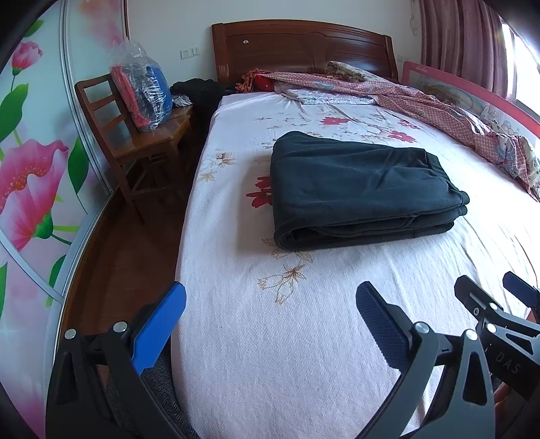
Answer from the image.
Is the separation between the surface at <135, 362> and the camera under 0.039 m? (Y/N) -> N
Is the separation between the surface at <398, 133> and the camera under 0.4 m? (Y/N) -> N
Is the separation between the surface at <342, 170> and the camera under 0.4 m? (Y/N) -> Y
Is the separation between the surface at <291, 299> and the camera under 0.1 m? (Y/N) -> N
Is the separation between the surface at <259, 143> and the camera under 1 m? (Y/N) -> Y
Is the separation between the surface at <330, 67> and the camera under 1 m? (Y/N) -> N
Could you check if the surface at <214, 360> is closer to the camera than 0.4 m? (Y/N) -> Y
